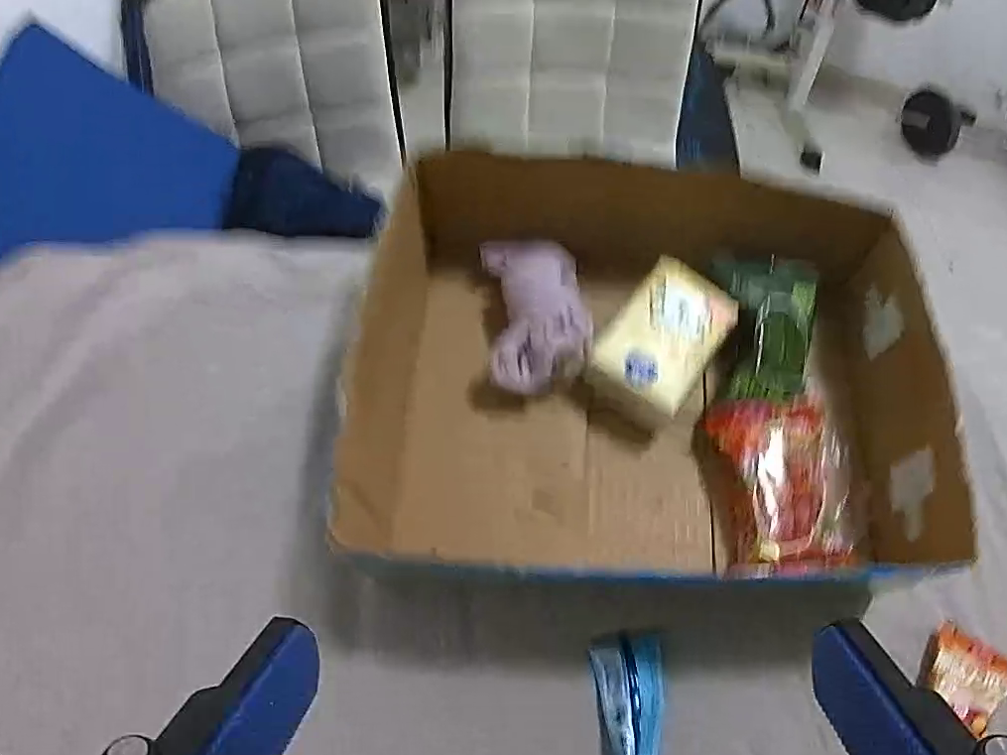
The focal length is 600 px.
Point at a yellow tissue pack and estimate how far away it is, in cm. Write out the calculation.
Location: (664, 341)
Opposite edges: (612, 411), (704, 278)
Apparent size = sqrt((704 - 612)**2 + (411 - 278)**2) = 162 px
True size ~ 12.1 cm
Depth = focal length * true size / apparent size = 600 * 12.1 / 162 = 44.8 cm
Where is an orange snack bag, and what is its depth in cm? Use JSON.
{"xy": [967, 676], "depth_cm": 36.0}
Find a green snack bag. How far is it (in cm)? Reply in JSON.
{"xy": [769, 325], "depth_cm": 40.9}
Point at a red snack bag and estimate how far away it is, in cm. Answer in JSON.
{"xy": [784, 482], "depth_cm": 38.4}
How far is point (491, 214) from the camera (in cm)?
44.7
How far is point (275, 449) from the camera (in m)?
0.40
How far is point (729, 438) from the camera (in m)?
0.40
